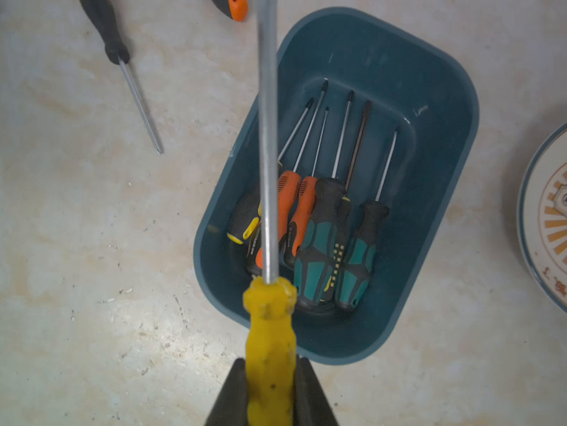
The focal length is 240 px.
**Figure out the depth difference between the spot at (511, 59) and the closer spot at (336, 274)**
69 mm

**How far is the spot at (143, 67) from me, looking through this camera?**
253 mm

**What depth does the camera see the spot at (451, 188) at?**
189 mm

